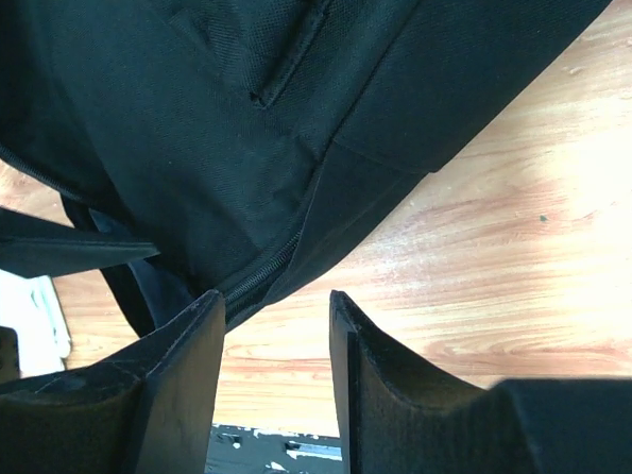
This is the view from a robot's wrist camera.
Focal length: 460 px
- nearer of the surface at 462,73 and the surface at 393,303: the surface at 462,73
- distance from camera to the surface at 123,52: 23 centimeters
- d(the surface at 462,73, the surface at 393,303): 17 centimeters
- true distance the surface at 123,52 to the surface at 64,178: 11 centimeters
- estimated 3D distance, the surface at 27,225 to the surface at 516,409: 22 centimeters
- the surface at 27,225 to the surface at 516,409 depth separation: 17 centimeters
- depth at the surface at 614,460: 3 centimeters
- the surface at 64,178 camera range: 29 centimeters
